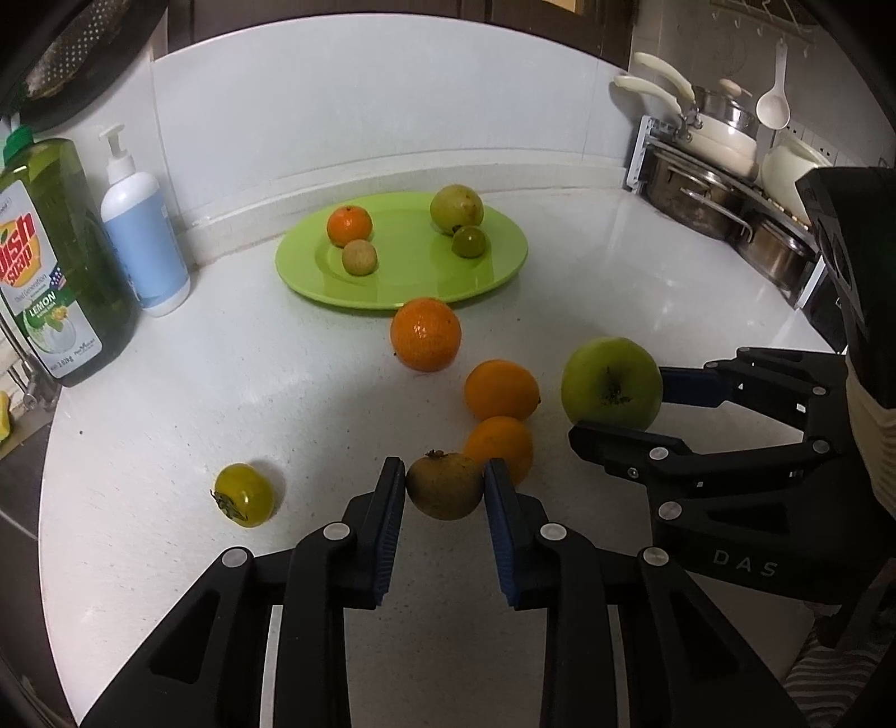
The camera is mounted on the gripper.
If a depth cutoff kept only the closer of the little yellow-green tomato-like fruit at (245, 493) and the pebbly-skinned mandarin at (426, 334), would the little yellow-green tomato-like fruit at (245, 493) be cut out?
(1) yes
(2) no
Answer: 2
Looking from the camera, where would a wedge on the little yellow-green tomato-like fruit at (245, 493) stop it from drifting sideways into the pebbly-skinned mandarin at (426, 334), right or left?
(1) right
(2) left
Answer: 1
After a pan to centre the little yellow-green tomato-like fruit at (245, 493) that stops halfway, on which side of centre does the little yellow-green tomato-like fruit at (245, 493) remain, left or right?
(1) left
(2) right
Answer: 1
